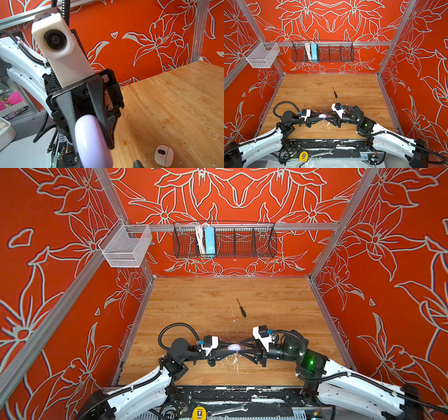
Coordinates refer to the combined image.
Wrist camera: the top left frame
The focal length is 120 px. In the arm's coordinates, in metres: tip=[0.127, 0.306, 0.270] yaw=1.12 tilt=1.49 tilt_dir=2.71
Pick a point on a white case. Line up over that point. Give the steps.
White case: at (164, 155)
Going straight down, the gripper lands at: (107, 166)
Offset right in the picture ≈ 0.098 m
Offset up in the picture ≈ 0.143 m
Picture right, in the arm's axes = (cos(yaw), sin(yaw)) = (cos(1.12), sin(1.12)) = (0.436, 0.900)
Picture up, in the arm's axes = (-sin(yaw), cos(yaw)) = (-0.900, 0.436)
Move = offset right · picture right + offset up · picture up = 0.098 · (0.436, 0.900) + 0.143 · (-0.900, 0.436) = (-0.086, 0.151) m
Target = tip + move = (0.127, 0.306) + (-0.086, 0.151) = (0.041, 0.457) m
Length of the move = √((-0.086)² + 0.151²) = 0.174 m
Lined up before the move (within 0.02 m)? 0.174 ≥ 0.02, so no
